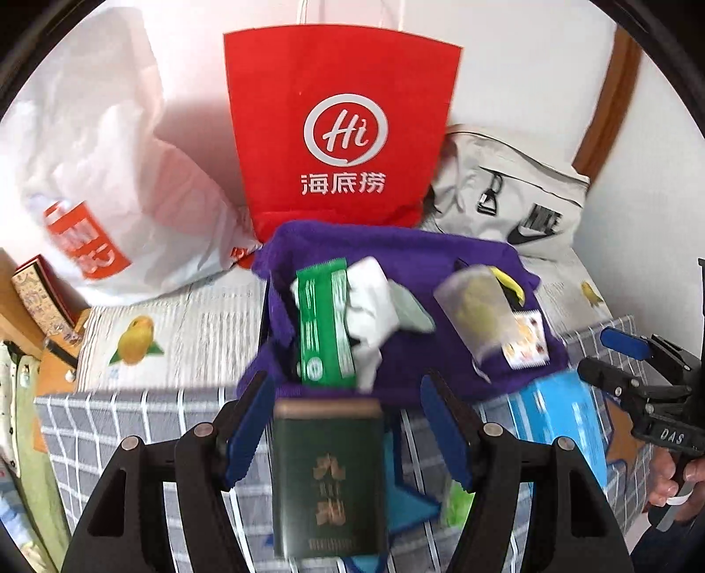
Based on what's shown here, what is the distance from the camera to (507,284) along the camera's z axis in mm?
306

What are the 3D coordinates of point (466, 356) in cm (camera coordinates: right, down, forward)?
(12.8, 5.4, 27.1)

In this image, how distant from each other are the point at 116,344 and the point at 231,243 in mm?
199

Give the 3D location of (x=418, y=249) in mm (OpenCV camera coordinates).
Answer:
(92, -74, 340)

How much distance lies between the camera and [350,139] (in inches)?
9.43

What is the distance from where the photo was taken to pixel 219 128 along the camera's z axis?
28.5 centimetres

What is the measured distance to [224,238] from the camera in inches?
11.60

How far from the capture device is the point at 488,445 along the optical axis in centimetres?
6.4

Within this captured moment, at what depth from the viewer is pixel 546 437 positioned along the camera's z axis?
184 mm

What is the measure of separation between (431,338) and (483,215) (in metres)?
0.19

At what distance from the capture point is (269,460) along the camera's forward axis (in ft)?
0.66

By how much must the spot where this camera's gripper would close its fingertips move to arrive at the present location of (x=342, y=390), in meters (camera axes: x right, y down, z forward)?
(-0.005, 0.035, 0.085)

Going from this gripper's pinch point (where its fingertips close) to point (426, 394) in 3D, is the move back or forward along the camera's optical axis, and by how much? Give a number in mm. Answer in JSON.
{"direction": "back", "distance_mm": 29}

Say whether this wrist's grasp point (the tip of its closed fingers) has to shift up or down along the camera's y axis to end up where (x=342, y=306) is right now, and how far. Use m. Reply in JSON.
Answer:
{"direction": "up", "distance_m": 0.034}

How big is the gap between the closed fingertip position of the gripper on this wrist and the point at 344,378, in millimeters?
101

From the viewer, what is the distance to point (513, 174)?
0.966 ft

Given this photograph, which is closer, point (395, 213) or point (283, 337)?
point (283, 337)

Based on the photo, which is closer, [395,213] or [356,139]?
[356,139]

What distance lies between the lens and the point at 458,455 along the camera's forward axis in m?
0.07

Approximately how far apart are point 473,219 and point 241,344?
0.34 metres

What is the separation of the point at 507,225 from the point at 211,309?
1.345ft

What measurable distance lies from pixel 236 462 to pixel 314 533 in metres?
0.12

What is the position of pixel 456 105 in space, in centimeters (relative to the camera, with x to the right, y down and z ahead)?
(17.4, -32.3, 32.0)

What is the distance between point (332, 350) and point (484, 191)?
29.4 centimetres

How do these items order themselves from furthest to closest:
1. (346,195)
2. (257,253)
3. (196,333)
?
(257,253) > (346,195) > (196,333)

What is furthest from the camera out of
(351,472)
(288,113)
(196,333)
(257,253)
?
(257,253)

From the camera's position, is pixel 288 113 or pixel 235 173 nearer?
pixel 288 113
